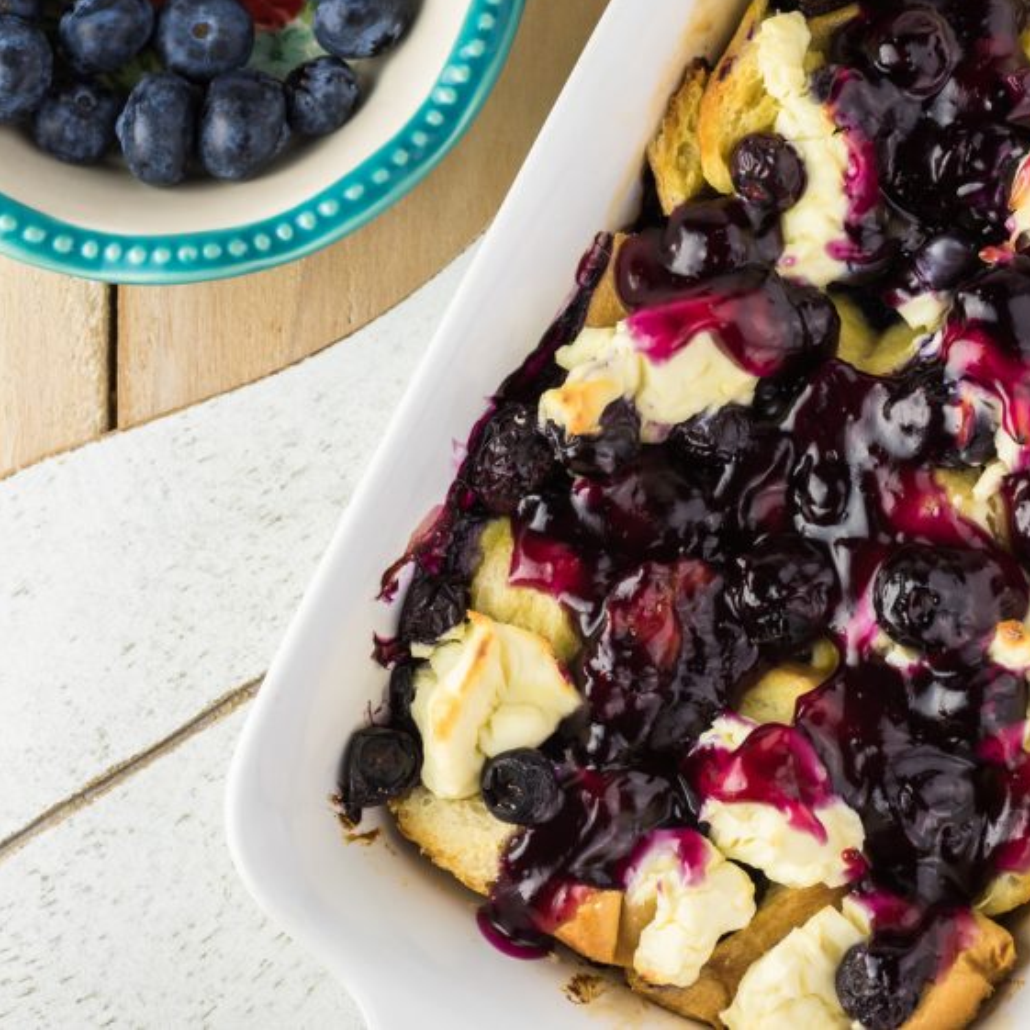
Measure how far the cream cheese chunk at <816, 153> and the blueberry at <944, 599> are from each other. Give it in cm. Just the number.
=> 6.6
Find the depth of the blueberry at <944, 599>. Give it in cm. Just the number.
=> 34.5
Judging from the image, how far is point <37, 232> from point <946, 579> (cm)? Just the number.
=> 14.9
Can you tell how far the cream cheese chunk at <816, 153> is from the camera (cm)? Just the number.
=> 35.8
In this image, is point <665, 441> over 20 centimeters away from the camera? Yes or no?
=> yes
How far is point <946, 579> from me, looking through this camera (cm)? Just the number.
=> 34.6
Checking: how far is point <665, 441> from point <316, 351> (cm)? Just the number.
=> 7.9
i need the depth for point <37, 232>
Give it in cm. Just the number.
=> 38.1
